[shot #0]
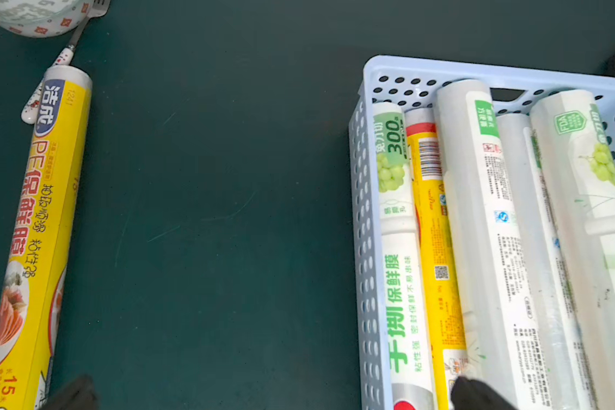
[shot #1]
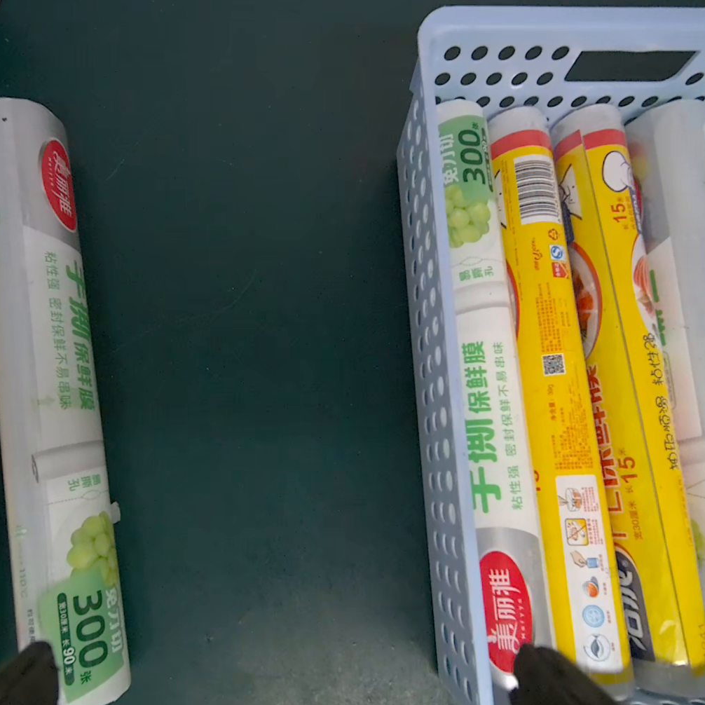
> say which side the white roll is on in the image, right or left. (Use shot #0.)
right
